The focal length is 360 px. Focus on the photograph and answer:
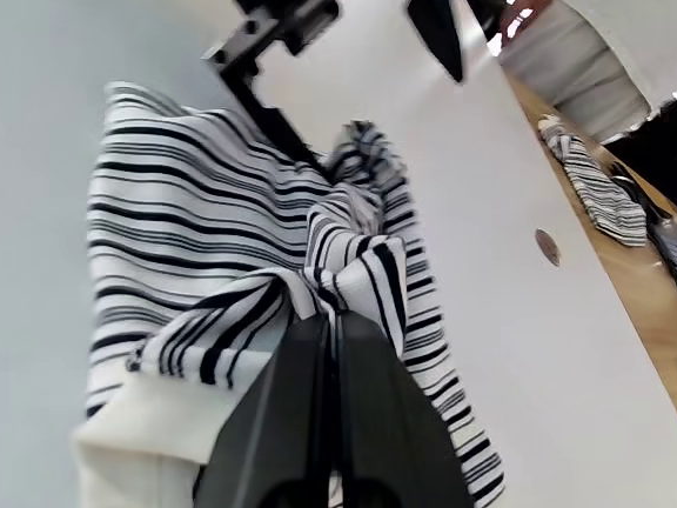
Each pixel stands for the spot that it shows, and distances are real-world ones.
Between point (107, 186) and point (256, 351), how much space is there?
0.361 ft

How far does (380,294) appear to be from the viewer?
10.5 cm

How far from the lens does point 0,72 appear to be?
0.166 meters

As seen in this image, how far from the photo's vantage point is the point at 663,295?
522 millimetres

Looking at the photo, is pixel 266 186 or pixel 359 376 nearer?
pixel 359 376

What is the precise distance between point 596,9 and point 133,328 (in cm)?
105.5

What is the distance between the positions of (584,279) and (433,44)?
1.067ft

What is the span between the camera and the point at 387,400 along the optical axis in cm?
6.3

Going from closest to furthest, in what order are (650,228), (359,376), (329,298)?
(359,376)
(329,298)
(650,228)

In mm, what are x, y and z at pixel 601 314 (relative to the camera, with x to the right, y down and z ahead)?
(279, 64, 369)

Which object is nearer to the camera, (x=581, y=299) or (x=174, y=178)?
(x=174, y=178)

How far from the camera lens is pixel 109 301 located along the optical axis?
13.7 centimetres

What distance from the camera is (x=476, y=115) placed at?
47.0 centimetres

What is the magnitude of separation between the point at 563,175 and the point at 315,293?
590mm

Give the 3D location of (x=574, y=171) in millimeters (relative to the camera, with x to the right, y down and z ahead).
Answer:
(381, -133, 578)

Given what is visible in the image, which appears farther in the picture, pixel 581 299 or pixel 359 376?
pixel 581 299

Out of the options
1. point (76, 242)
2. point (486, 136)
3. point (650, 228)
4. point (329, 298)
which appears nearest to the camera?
point (329, 298)

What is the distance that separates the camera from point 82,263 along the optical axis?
5.63 inches

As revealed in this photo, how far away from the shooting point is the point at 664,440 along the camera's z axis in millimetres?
303

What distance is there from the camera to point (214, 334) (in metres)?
0.103

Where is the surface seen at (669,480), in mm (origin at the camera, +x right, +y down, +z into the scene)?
(279, 190, 276)

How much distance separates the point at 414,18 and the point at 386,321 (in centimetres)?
19.3

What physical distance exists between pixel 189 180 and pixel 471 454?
198mm
